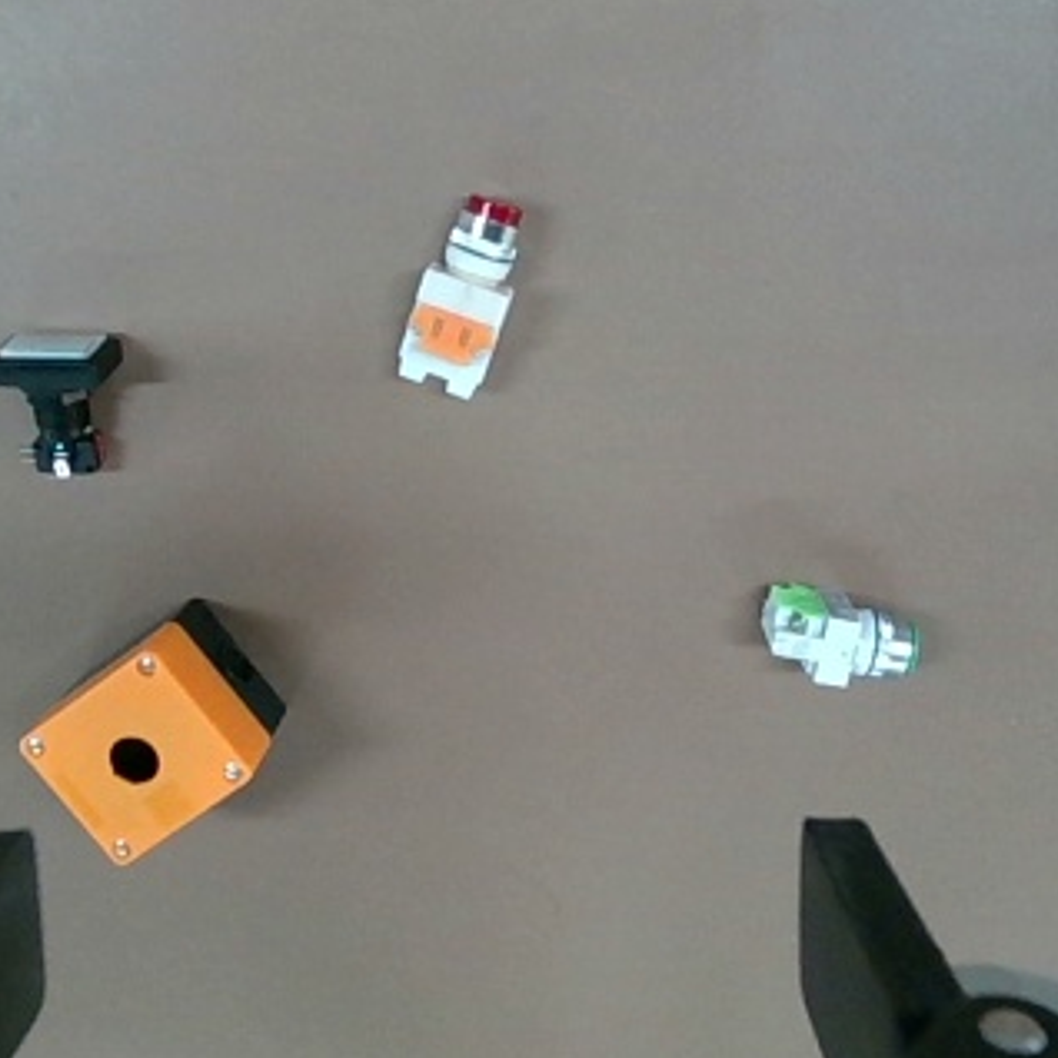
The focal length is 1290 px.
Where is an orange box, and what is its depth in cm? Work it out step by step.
Location: (171, 733)
Edges: (67, 808), (250, 669)
Size in pixels = sqrt((250 - 67)^2 + (808 - 669)^2) = 230 px
Actual size: about 9.5 cm
Distance = focal length * actual size / size in pixels = 1290 * 9.5 / 230 = 53.3 cm
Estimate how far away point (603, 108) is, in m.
0.536
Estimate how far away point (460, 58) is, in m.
0.535
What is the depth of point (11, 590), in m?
0.598
